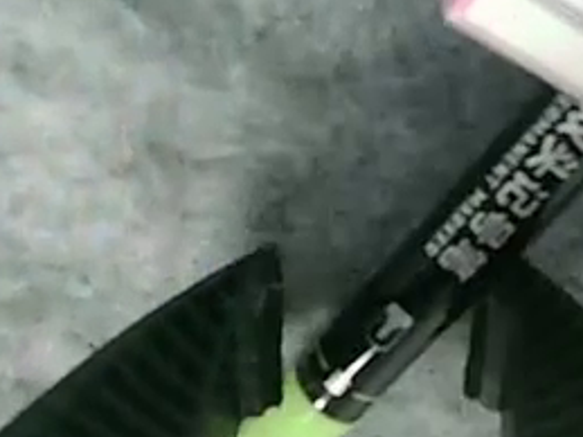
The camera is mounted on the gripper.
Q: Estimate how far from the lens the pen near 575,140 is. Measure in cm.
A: Close to 10.0 cm.
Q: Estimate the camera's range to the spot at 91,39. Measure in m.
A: 0.107 m from the camera.
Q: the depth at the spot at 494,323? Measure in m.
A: I'd estimate 0.112 m.
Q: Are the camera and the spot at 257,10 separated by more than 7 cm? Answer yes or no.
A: Yes.
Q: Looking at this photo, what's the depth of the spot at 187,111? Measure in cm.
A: About 11.0 cm.
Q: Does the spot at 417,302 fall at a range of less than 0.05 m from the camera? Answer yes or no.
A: No.
